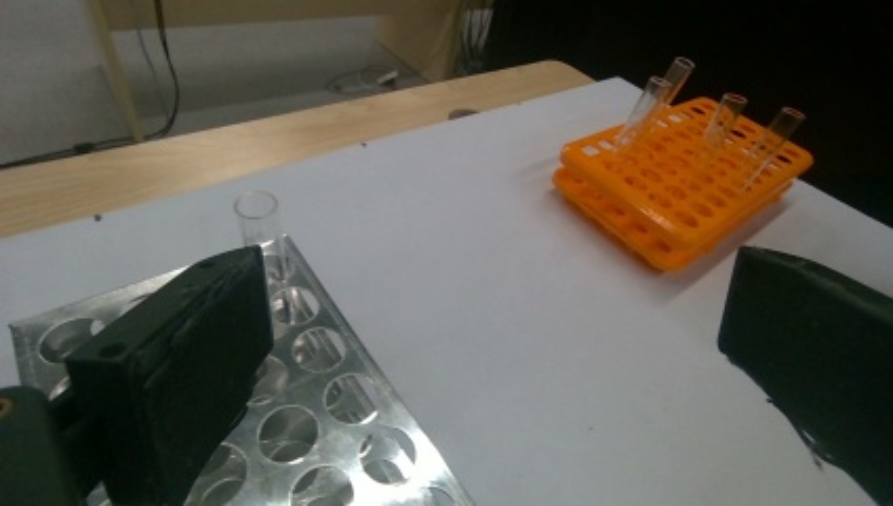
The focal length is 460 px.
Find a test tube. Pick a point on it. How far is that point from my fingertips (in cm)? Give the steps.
Where the fingertips would meet: pixel (488, 278), depth ≈ 11.2 cm
Test tube: pixel (776, 129), depth ≈ 32.1 cm
Ahead = object depth - fingertip depth = 32.1 - 11.2 = 20.9 cm
Right of the fingertips ≈ 22.5 cm
Down from the fingertips ≈ -9.3 cm
Total distance = sqrt(ahead^2 + right^2 + down^2) = sqrt(20.9^2 + 22.5^2 + (-9.3)^2) = 32.1 cm
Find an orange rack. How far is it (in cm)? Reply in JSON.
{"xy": [664, 197], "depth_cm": 33.4}
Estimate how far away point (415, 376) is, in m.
0.249
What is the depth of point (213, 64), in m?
1.747
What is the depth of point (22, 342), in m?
0.154
